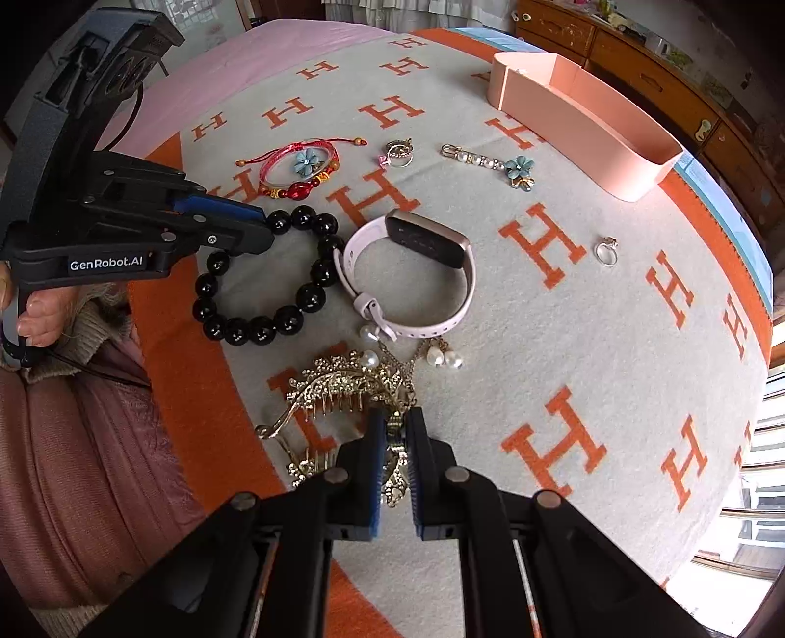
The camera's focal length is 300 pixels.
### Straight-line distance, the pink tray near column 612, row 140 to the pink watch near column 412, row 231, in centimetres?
17

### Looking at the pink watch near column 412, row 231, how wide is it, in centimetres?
6

